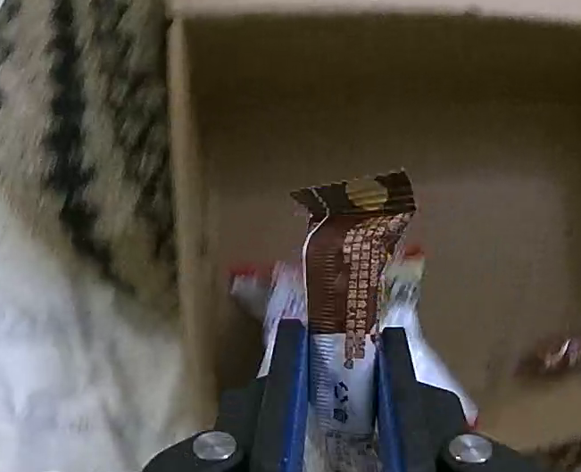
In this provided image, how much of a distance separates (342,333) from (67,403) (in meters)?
0.219

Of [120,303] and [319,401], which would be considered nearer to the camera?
[319,401]

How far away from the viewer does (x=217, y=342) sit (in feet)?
0.906

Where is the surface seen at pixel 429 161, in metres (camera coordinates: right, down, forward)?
(0.080, -0.042, 0.308)

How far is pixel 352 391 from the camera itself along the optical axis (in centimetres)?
11.4

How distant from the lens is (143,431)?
27.0 centimetres

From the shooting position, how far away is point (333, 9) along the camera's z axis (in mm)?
206

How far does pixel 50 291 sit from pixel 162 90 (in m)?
0.137

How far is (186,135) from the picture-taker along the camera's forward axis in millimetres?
204

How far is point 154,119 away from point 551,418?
0.236 m

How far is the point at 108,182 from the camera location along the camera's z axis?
0.859ft

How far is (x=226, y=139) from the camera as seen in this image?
299 millimetres

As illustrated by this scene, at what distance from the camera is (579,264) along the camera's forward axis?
0.306 meters

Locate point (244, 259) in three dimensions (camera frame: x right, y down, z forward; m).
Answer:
(-0.025, 0.012, 0.294)

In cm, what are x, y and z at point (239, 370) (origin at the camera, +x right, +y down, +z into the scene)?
(-2.6, 6.9, 27.5)

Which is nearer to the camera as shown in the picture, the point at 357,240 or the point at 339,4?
the point at 357,240

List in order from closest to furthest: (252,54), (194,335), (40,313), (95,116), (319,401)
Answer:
(319,401) → (194,335) → (252,54) → (95,116) → (40,313)

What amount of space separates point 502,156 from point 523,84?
0.046m

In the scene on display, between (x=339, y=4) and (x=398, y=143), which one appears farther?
(x=398, y=143)

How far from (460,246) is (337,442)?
0.212 m

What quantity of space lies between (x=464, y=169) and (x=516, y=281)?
0.073 meters

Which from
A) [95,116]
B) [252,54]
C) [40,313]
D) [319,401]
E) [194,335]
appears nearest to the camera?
[319,401]

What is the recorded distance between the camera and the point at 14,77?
0.282 metres
